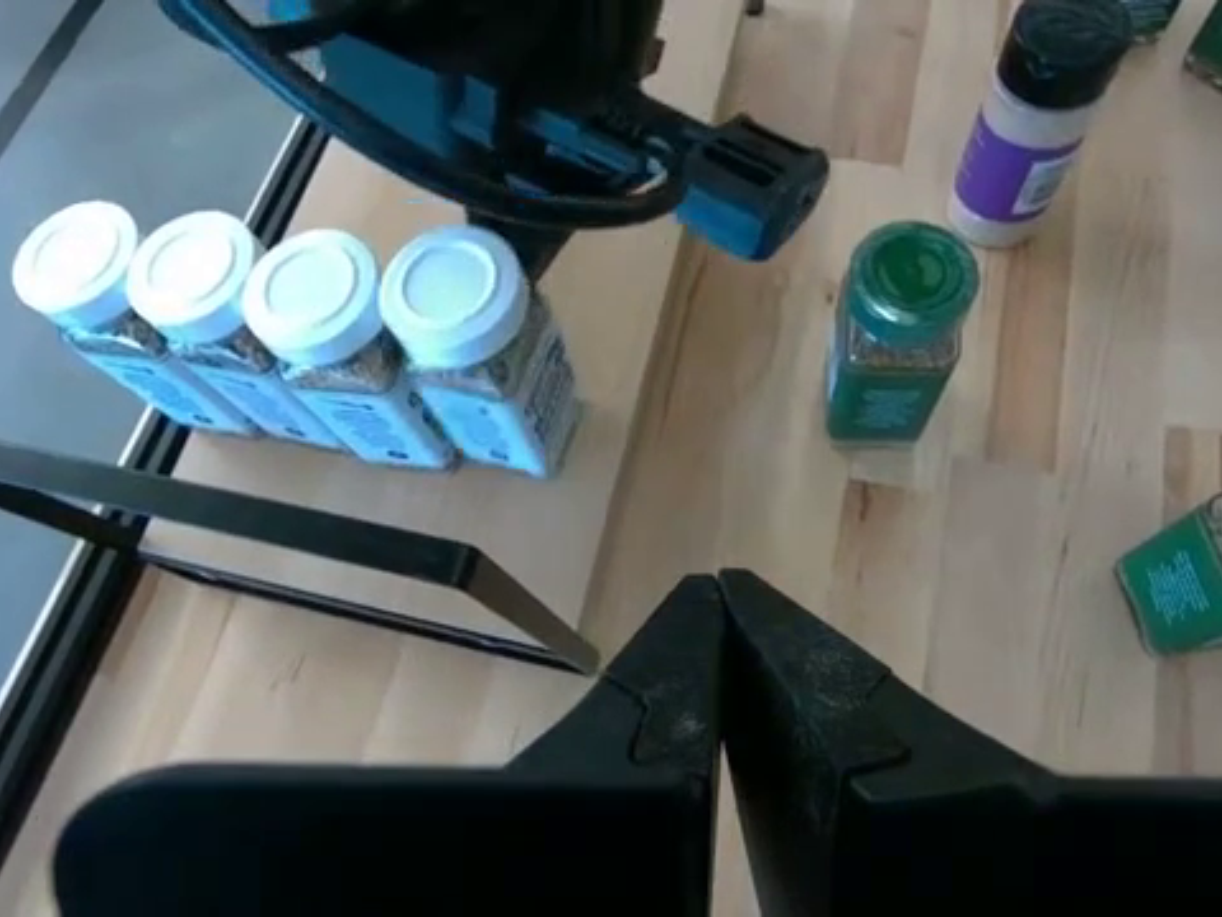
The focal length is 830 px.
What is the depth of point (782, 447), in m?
0.382
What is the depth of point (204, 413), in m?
0.342
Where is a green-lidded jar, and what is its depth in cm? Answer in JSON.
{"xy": [912, 281], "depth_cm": 28.5}
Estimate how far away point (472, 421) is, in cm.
28.5
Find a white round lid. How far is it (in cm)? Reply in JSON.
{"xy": [454, 278], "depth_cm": 25.2}
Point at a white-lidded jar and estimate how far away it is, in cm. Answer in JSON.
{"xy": [70, 271], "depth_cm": 27.4}
